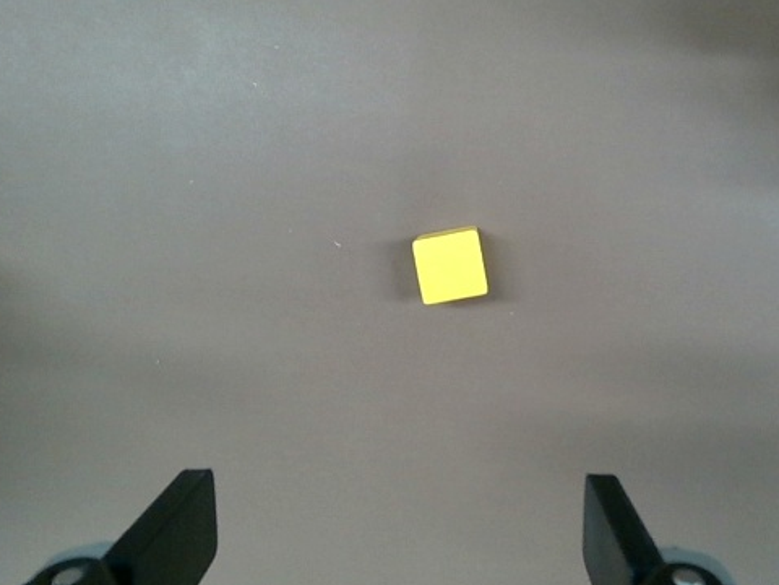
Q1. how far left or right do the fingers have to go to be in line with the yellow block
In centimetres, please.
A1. right 1.5 cm

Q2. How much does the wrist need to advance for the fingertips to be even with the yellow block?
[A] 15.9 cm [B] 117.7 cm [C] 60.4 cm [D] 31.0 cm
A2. D

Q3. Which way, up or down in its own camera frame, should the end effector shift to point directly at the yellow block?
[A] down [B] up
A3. B

